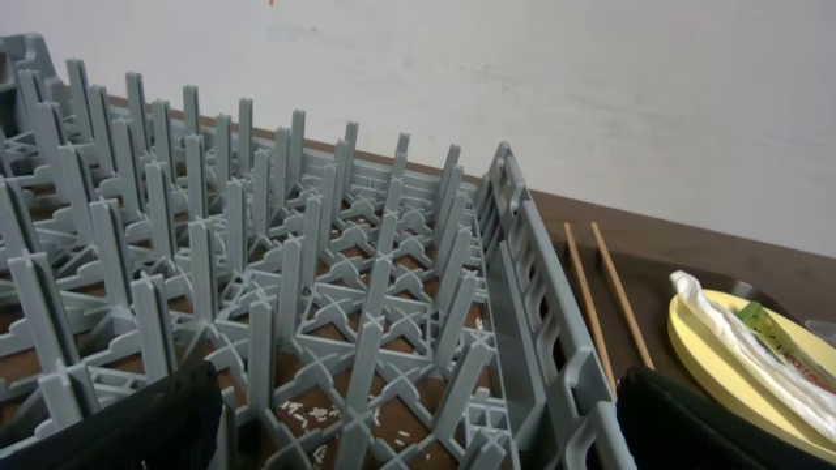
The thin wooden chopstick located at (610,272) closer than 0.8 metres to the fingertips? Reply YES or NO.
YES.
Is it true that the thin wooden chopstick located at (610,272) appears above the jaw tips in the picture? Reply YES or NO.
YES.
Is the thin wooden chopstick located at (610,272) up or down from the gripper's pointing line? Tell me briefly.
You'd move down.
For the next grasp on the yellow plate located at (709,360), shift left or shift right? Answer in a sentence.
Aligning the TCP with the yellow plate requires a shift to the right.
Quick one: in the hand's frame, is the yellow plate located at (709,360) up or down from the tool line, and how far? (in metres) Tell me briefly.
The gripper should go 0.194 metres down.
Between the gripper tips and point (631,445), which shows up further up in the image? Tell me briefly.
In the image, the gripper tips appear further up.
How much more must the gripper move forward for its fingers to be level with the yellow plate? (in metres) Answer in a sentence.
The along-axis distance from the fingertips to the yellow plate works out to 0.219 metres.
